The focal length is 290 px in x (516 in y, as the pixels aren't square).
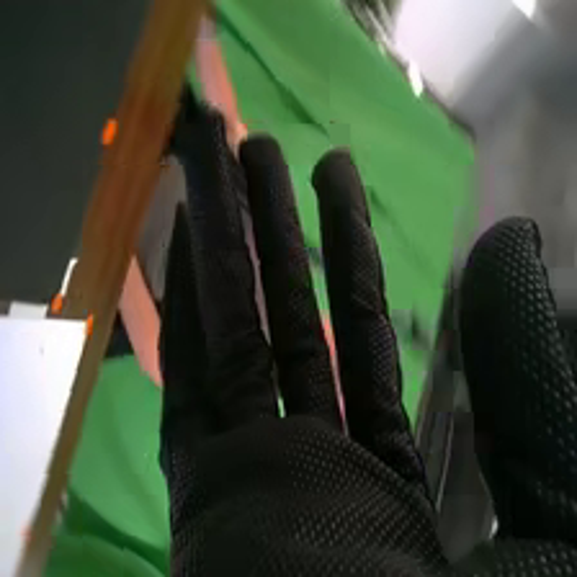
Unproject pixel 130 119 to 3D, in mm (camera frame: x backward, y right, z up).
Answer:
(-357, -199, 116)

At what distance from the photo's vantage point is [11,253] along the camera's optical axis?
240 mm

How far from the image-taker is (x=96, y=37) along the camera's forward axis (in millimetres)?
272

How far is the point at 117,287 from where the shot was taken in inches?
16.89

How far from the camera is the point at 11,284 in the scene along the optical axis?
0.811 feet

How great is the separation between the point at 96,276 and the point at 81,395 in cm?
10.8

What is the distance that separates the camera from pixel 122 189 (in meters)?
0.38

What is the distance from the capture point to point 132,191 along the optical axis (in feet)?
1.33

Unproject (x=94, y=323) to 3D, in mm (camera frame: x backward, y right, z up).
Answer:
(-389, -266, -28)

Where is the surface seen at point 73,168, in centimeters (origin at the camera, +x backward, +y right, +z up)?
(-28.3, -21.4, 6.5)

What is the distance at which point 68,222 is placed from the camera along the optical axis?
29.5 centimetres

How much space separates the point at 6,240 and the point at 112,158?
0.412 feet

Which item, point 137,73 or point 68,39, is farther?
point 137,73

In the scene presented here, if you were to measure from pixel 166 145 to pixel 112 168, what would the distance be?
0.475ft

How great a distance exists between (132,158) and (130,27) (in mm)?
99

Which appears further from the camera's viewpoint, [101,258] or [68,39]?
[101,258]

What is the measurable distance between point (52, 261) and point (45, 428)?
0.424ft

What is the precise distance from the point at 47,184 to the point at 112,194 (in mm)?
99

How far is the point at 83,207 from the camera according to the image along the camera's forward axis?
312 millimetres

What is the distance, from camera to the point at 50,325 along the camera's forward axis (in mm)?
305
